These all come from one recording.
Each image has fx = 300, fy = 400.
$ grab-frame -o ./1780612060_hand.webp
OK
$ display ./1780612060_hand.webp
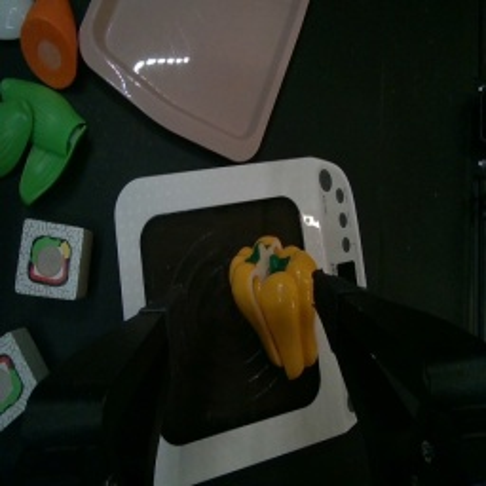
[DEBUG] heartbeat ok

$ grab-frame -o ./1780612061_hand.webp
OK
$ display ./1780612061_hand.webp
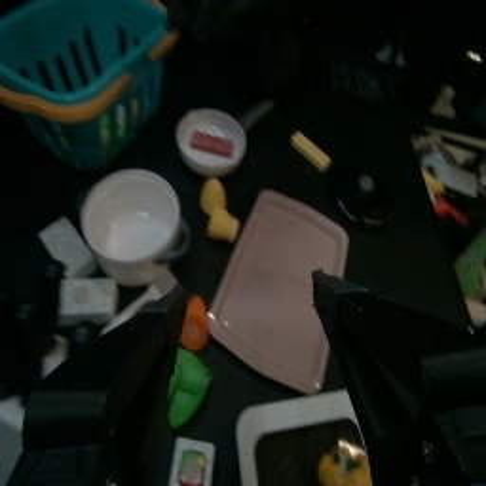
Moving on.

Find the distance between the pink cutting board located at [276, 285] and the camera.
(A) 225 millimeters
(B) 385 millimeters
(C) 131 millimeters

B

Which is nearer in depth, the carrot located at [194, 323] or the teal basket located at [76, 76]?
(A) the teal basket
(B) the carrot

B

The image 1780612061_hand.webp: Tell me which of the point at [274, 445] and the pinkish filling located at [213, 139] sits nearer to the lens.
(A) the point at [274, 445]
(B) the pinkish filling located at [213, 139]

A

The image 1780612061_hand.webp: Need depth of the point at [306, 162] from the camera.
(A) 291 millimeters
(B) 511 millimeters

B

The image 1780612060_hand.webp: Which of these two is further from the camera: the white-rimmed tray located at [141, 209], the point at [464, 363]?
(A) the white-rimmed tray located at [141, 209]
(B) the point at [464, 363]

A

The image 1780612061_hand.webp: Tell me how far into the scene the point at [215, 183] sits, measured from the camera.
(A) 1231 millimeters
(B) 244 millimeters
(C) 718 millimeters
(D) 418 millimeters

D

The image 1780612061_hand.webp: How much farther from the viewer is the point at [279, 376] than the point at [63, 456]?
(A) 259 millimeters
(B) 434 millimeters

A

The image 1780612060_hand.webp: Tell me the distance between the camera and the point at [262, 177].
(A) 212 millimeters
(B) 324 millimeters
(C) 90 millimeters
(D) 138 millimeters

A

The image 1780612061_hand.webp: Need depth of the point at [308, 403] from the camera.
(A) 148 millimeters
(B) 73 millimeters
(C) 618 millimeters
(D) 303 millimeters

D

